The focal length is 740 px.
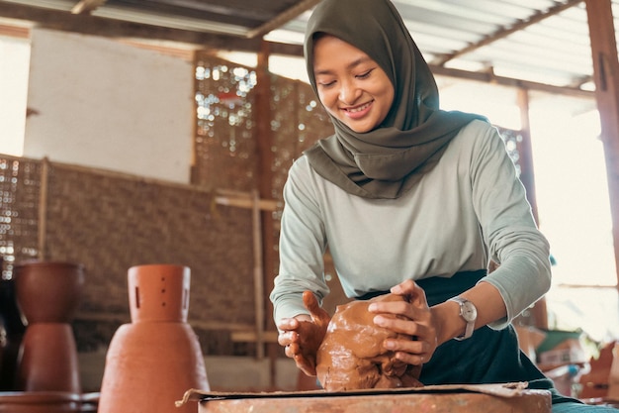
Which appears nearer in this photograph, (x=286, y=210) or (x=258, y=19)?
(x=286, y=210)

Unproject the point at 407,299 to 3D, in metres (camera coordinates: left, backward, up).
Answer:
(-0.18, -1.39, -0.17)

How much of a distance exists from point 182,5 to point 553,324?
4.92 m

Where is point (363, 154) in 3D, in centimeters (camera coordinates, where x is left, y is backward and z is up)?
(-13, -180, 12)

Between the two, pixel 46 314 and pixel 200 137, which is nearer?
pixel 46 314

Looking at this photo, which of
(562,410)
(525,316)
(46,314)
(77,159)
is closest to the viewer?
(562,410)

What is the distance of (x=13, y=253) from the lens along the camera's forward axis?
4.68m

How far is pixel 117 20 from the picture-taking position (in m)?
5.38

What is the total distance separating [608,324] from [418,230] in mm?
7096

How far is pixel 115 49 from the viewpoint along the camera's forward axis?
5270mm

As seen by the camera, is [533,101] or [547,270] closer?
[547,270]

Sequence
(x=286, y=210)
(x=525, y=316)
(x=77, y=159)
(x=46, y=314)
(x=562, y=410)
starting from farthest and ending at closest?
1. (x=525, y=316)
2. (x=77, y=159)
3. (x=46, y=314)
4. (x=286, y=210)
5. (x=562, y=410)

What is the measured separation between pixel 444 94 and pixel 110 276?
12.0ft

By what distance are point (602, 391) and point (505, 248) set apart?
3.21 meters

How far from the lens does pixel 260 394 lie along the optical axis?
1.25 meters

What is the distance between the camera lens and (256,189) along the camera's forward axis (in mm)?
5793

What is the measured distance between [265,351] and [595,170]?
4991 millimetres

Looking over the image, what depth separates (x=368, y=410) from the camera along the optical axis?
1.15 metres

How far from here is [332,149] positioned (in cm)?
194

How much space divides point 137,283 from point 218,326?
8.50ft

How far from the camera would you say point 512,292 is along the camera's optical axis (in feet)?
4.91

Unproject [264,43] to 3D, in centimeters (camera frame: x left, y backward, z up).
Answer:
(35, -585, 129)

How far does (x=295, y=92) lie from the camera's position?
602cm
